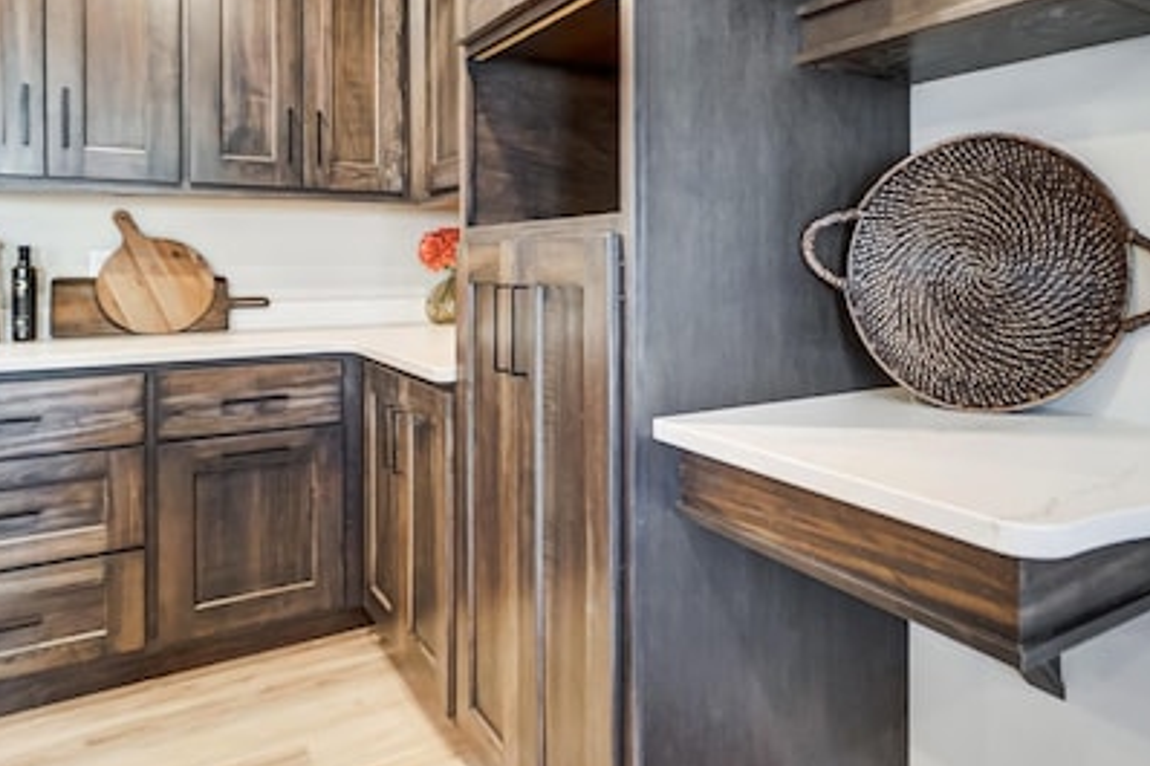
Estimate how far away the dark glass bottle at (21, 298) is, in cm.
236.9
